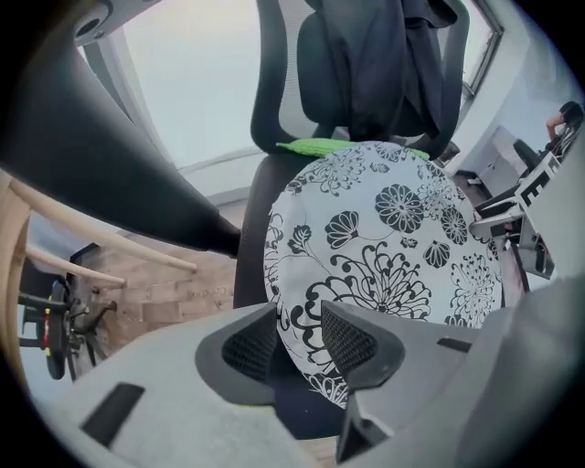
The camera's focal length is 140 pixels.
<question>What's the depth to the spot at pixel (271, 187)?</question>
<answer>About 197mm.</answer>
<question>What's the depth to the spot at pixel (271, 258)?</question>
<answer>About 121mm.</answer>
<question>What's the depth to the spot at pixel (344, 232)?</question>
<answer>About 150mm.</answer>
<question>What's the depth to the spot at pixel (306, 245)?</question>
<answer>About 130mm.</answer>
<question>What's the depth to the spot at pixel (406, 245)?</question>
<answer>About 150mm.</answer>
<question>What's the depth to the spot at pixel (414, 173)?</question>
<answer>About 194mm.</answer>
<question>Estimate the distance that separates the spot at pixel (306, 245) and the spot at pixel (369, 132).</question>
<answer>About 267mm.</answer>
